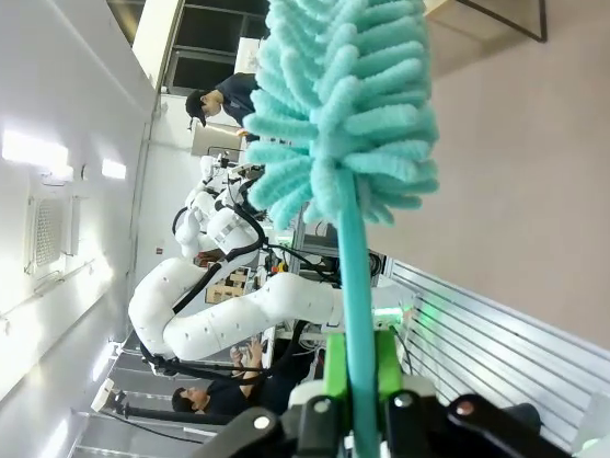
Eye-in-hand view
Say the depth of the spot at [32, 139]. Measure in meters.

2.11 m.

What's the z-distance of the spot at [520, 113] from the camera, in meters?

0.50 m.

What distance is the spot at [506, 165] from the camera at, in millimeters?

524 mm.

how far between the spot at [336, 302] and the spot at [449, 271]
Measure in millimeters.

381 mm.

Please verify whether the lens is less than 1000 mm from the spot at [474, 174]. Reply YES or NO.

YES.

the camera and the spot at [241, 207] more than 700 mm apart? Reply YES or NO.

YES.

